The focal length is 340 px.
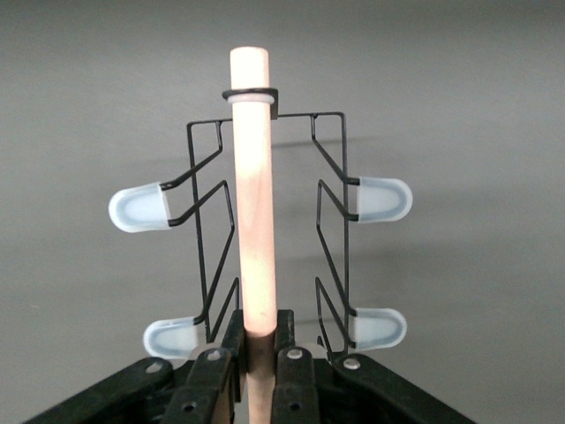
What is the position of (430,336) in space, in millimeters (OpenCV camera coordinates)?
(204, 169, 479)

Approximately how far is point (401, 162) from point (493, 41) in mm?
174

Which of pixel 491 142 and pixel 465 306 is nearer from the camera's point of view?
pixel 491 142

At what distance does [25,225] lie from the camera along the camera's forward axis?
44.8 centimetres

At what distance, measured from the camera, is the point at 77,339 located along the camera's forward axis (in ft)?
1.58

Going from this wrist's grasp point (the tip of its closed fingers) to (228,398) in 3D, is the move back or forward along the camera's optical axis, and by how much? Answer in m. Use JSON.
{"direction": "back", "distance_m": 0.052}

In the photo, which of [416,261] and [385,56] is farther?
[416,261]

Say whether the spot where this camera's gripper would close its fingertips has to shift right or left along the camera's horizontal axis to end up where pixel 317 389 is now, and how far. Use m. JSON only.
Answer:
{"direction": "right", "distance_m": 0.020}

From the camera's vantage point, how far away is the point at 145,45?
40.2 cm

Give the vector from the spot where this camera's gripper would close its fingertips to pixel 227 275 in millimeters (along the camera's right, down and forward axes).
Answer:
(-68, 18, 297)

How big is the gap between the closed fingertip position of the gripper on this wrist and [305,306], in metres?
0.31

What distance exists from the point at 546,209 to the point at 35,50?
0.67 meters

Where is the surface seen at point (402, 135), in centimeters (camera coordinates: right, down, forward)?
(14.5, -9.9, 42.3)

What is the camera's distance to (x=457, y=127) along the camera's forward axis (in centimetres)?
42.1

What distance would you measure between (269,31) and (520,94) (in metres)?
0.31

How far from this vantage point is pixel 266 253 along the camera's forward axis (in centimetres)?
13.1

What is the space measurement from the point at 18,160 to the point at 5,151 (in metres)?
0.02

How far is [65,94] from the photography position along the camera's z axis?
414mm

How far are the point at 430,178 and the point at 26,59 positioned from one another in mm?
513

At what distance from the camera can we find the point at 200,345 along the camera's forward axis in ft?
0.44

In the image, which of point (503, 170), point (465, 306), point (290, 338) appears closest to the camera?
point (290, 338)

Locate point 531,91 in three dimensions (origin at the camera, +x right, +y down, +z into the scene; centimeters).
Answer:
(30.0, -15.1, 41.2)

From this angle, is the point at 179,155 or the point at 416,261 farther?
the point at 416,261

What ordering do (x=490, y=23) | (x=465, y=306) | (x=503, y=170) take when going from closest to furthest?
(x=490, y=23), (x=503, y=170), (x=465, y=306)

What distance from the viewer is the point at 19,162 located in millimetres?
431

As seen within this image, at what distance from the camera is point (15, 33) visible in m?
0.40

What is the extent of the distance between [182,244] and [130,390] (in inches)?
14.35
